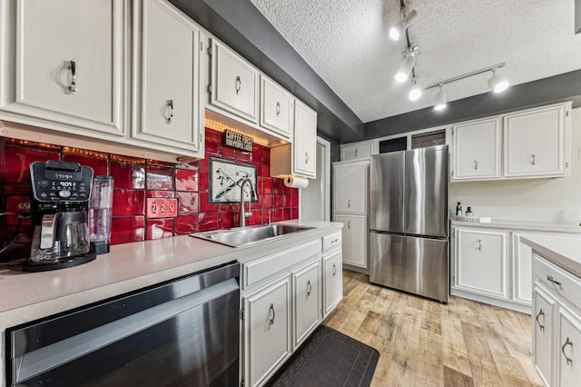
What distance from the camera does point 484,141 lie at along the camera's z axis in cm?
242

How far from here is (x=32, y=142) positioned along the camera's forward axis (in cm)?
91

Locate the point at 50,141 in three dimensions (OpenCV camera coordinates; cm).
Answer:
(-109, -24, 90)

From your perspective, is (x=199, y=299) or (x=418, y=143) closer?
(x=199, y=299)

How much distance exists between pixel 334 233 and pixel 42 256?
187 centimetres

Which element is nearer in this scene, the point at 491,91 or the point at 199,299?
the point at 199,299

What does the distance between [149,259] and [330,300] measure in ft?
5.32

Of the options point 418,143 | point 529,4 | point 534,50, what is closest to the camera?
point 529,4

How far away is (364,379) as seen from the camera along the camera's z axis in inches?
51.6

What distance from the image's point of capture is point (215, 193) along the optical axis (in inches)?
64.2

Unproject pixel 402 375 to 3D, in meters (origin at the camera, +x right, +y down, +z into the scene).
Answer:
(0.75, 1.23, 1.34)

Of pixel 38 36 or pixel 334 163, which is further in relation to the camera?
pixel 334 163

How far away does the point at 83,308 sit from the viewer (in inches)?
23.0

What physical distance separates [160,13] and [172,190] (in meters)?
0.98

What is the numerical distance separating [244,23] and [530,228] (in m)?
3.16

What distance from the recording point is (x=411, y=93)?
1.92 m

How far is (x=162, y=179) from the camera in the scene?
132cm

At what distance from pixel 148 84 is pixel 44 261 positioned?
0.86 metres

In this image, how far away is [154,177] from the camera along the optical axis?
1287mm

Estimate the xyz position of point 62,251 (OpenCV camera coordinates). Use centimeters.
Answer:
(-90, 23, 79)

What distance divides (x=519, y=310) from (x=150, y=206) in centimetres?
360

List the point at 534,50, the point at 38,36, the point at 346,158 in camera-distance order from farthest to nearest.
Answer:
the point at 346,158 → the point at 534,50 → the point at 38,36

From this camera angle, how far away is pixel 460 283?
7.75ft
